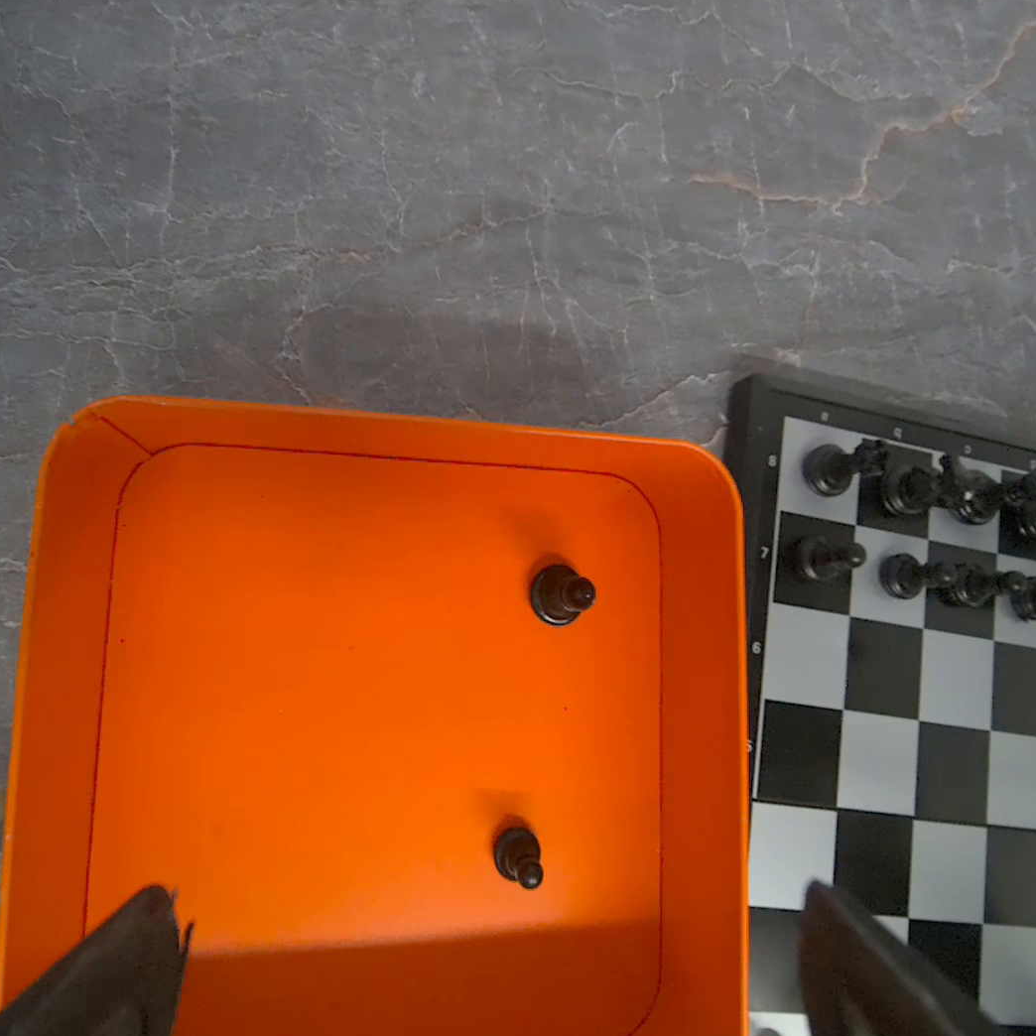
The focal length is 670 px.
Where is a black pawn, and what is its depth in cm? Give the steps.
Location: (820, 561)
Opposite edges: (792, 559), (865, 559)
Apparent size = 865 − 792 = 73 px
Real size ≈ 2.4 cm
Depth = focal length × real size ÷ apparent size = 670 × 2.4 ÷ 73 = 22.0 cm
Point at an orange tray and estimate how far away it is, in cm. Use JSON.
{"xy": [304, 702], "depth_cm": 21.5}
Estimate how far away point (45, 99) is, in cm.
22.0
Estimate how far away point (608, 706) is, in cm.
23.5
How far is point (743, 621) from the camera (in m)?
0.187
